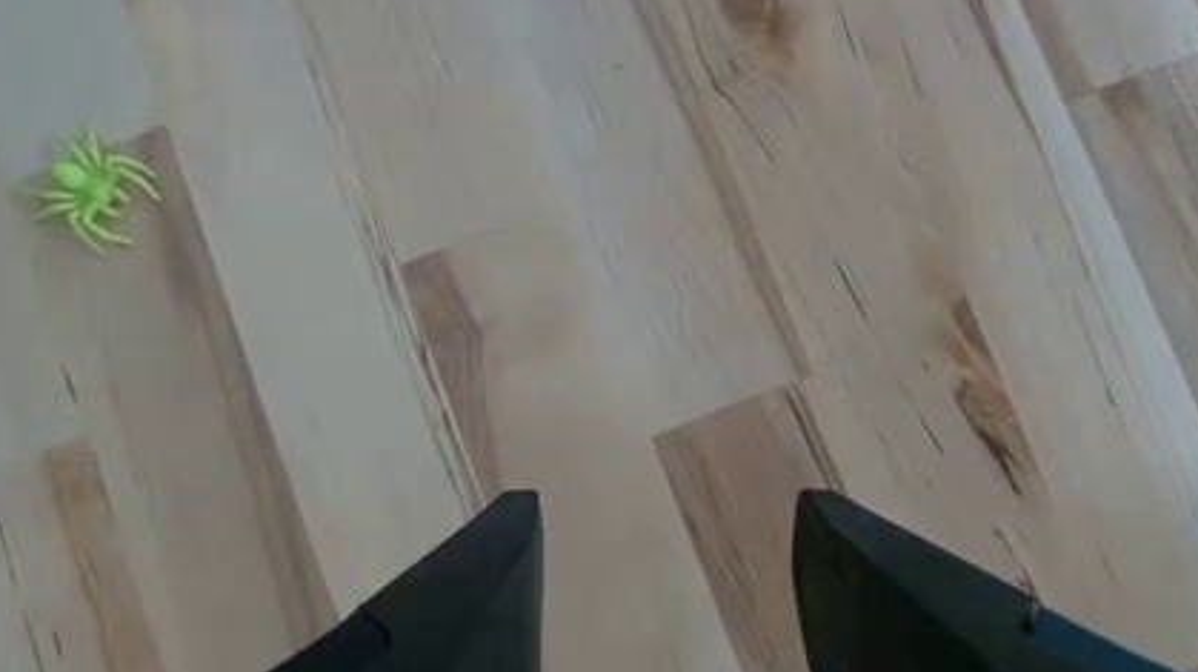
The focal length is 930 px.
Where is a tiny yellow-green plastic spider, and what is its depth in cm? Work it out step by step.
Pixel: (98, 178)
Edge pixels: (72, 231), (123, 155)
Apparent size = √((123 − 72)² + (231 − 155)²) = 92 px
True size ≈ 2.4 cm
Distance from the camera = focal length × true size ÷ apparent size = 930 × 2.4 ÷ 92 = 24.3 cm
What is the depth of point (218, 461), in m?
0.23
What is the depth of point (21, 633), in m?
0.23
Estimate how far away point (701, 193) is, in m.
0.24
